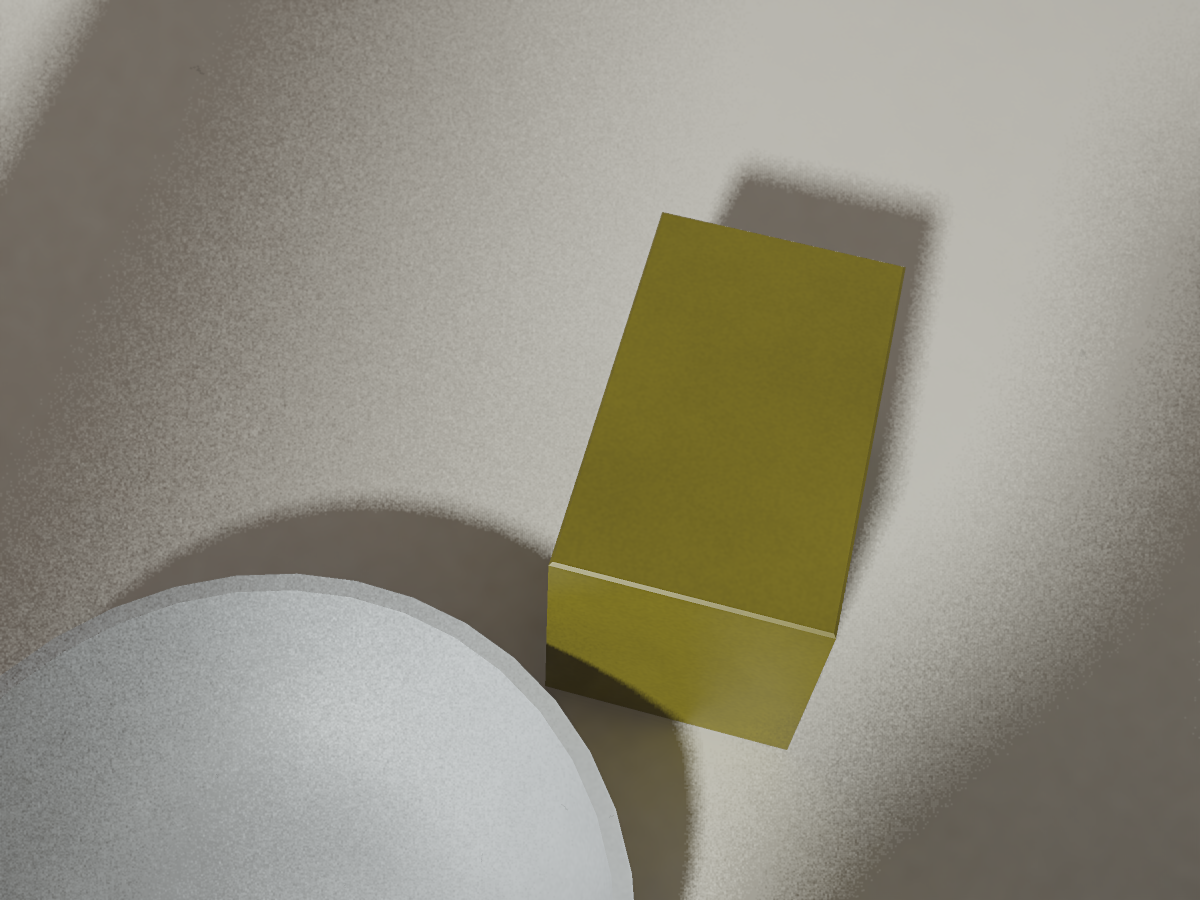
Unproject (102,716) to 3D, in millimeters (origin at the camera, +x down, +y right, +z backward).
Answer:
(43, -80, -223)

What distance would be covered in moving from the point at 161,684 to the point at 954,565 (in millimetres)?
143

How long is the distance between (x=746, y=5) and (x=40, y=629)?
217mm

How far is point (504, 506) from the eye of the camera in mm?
264

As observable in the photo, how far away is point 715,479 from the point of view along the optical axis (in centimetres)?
21.5

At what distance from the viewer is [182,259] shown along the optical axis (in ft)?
0.959

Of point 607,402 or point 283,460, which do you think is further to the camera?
point 283,460

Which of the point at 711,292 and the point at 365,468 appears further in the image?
the point at 365,468

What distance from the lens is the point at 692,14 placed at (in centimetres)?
34.0

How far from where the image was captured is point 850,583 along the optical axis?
258mm

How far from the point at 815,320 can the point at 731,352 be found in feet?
0.053

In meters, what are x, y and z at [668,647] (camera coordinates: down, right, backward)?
(0.031, 0.011, -0.218)

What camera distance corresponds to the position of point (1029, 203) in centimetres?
31.2

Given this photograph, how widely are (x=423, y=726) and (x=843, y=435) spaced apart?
0.271 ft

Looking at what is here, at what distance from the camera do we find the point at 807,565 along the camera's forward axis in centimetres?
20.7

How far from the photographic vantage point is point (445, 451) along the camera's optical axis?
27.0 centimetres

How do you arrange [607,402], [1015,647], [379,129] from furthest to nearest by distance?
[379,129], [1015,647], [607,402]

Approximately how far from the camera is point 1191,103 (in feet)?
1.087

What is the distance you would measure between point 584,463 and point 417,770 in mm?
59

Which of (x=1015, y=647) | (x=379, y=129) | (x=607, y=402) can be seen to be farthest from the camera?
(x=379, y=129)

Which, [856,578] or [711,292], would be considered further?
[856,578]

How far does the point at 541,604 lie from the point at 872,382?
0.237 ft

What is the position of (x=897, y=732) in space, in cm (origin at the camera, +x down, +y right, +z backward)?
(4.9, 5.2, -24.3)
